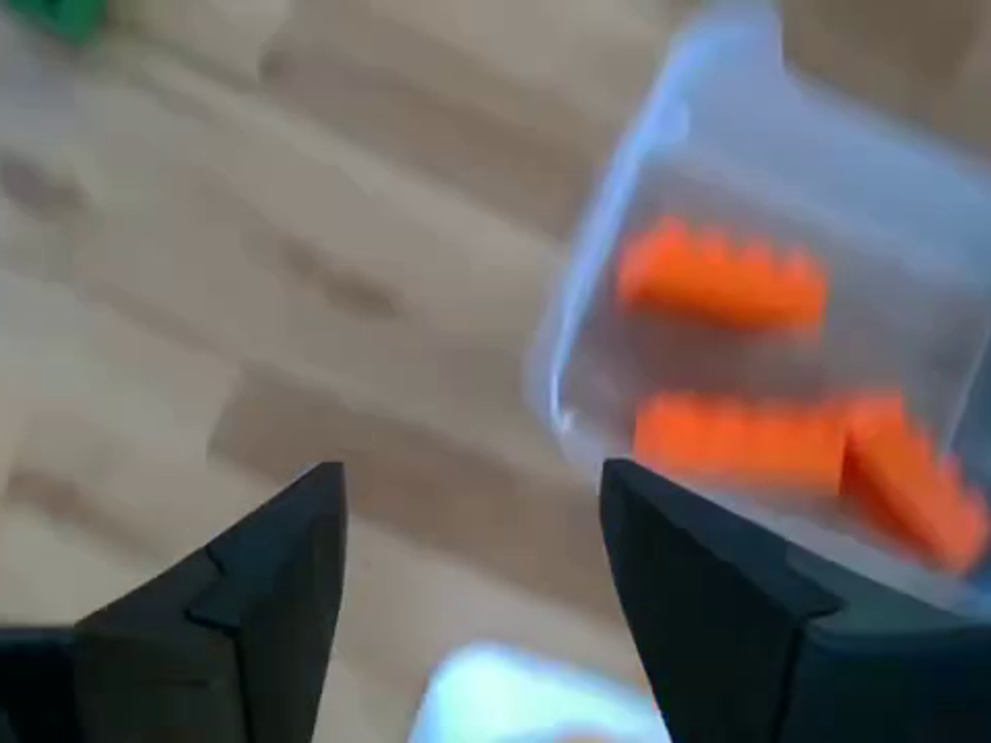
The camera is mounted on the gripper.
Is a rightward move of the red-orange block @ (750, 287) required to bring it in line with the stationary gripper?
no
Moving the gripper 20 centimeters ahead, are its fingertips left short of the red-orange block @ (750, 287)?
no
